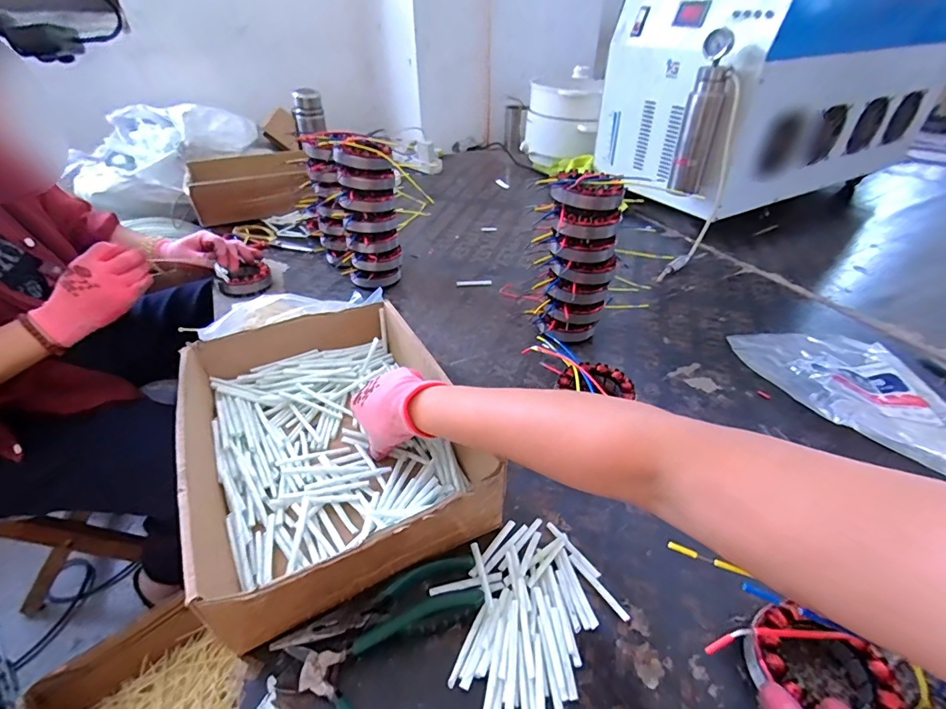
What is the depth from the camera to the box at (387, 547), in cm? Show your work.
Edges: (194, 615), (502, 462)
True size across the view: about 35.3 cm
Apparent size = sqrt((502 - 194)^2 + (615 - 462)^2) = 344 px
Focal length: about 450 px
Distance from the camera = focal length * true size / apparent size = 450 * 35.3 / 344 = 46.2 cm
